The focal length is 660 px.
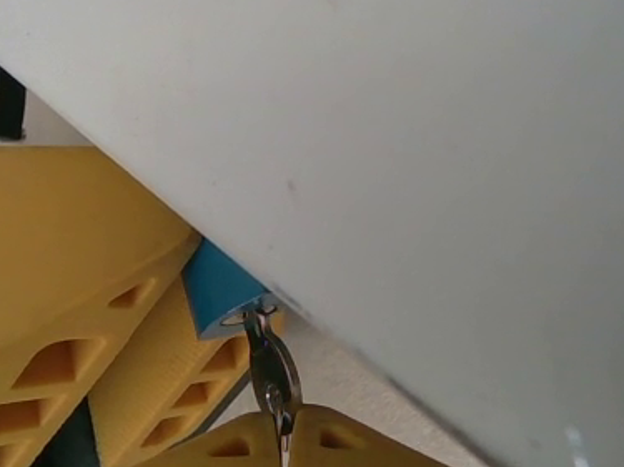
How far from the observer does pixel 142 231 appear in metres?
0.093

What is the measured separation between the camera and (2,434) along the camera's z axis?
92mm

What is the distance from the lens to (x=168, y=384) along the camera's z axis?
0.121 m

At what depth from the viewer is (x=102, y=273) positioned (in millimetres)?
87

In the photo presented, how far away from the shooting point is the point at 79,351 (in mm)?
95

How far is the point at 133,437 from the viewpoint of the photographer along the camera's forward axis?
4.97 inches

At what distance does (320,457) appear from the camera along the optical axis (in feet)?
0.256

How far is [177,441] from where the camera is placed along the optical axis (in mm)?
138
